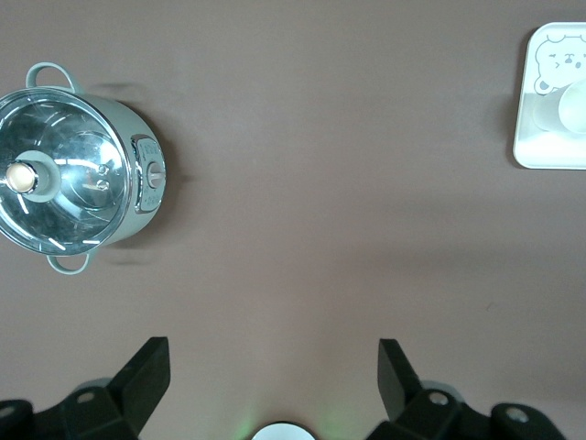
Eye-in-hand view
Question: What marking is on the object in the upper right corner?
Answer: A cartoon bear face outline

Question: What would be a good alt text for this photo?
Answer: A robot gripper's view of a table with a glass-lidded electric pot on the left and a white tray at the upper right.

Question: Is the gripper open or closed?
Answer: The gripper is open, with its two black fingers spread wide apart.

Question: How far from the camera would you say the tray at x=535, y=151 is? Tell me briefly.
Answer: Close to 22.8 inches.

